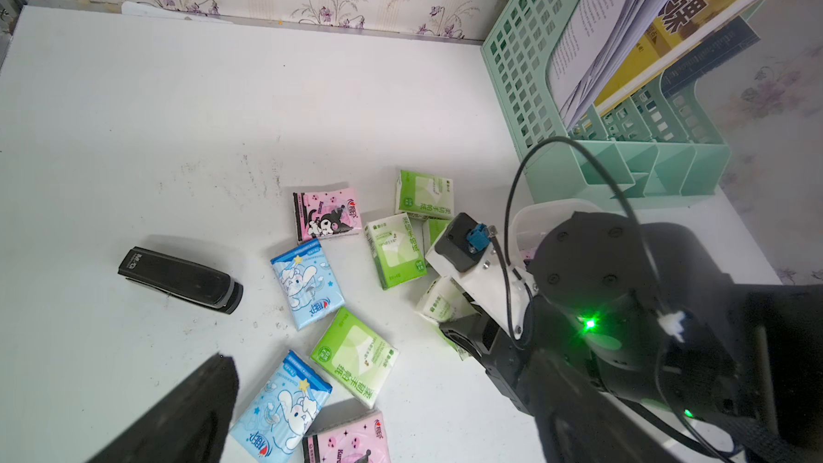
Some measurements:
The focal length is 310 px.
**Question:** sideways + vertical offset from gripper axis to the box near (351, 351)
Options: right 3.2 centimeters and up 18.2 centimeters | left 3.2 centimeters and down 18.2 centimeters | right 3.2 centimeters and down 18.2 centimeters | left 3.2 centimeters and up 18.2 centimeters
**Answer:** left 3.2 centimeters and down 18.2 centimeters

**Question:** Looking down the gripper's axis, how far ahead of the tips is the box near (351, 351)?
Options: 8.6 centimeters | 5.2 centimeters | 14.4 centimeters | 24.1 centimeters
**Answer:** 14.4 centimeters

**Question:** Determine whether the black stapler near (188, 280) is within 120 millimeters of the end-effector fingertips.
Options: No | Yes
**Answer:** No

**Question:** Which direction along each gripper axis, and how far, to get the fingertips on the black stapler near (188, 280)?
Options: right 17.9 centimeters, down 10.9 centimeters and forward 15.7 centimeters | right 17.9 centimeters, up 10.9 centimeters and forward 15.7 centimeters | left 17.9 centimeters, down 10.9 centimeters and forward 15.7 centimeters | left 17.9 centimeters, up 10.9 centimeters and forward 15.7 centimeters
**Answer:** left 17.9 centimeters, down 10.9 centimeters and forward 15.7 centimeters

